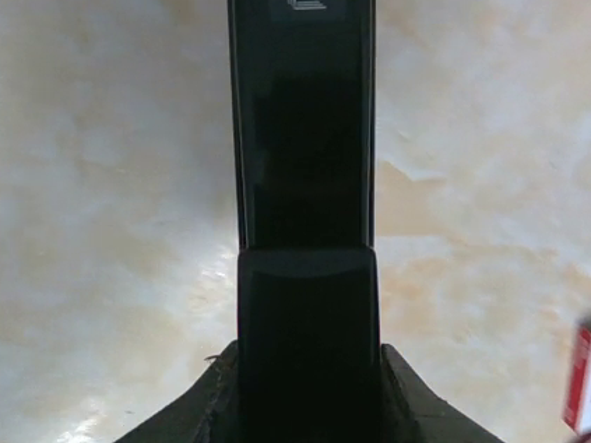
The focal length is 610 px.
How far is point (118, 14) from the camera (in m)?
0.173
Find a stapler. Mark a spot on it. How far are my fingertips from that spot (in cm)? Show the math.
Where the fingertips would meet: at (313, 359), depth ≈ 14.9 cm
Stapler: at (305, 113), depth ≈ 10.6 cm
Ahead = object depth - fingertip depth = 10.6 - 14.9 = -4.3 cm
Right of the fingertips ≈ -0.1 cm
Down from the fingertips ≈ -4.9 cm
Distance = √(ahead² + right² + down²) = √((-4.3)² + (-0.1)² + (-4.9)²) = 6.5 cm
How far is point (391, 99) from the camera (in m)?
0.208
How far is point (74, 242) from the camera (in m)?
0.205
